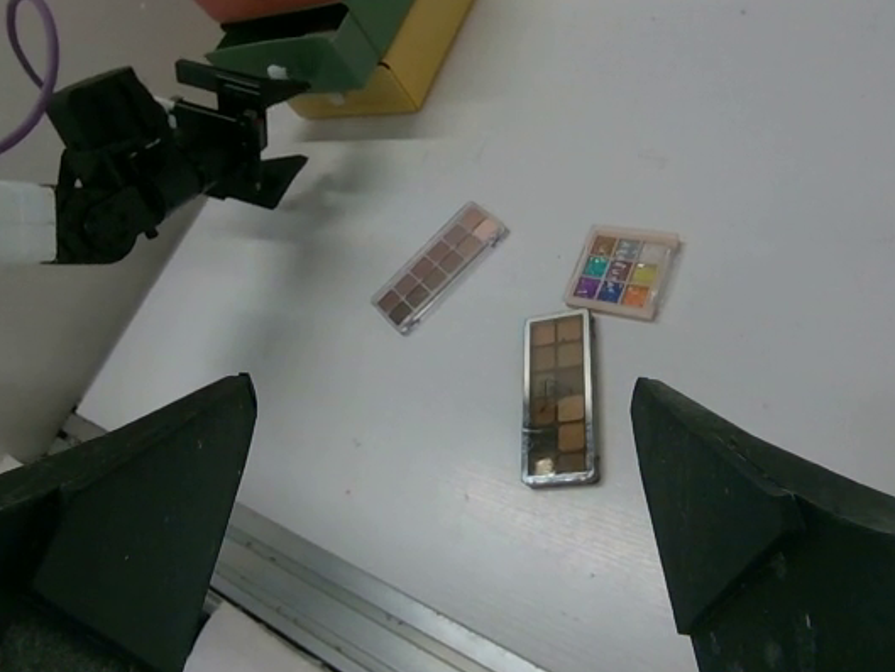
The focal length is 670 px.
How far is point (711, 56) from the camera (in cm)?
57.2
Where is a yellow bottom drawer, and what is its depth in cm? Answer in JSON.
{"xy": [403, 78], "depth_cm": 68.4}
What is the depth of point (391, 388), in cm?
55.1
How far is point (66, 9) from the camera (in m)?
0.712
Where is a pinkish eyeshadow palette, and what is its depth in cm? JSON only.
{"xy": [625, 264], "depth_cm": 50.2}
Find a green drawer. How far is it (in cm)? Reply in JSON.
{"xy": [332, 44], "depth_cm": 60.5}
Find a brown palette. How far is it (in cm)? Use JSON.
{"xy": [557, 420], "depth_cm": 46.5}
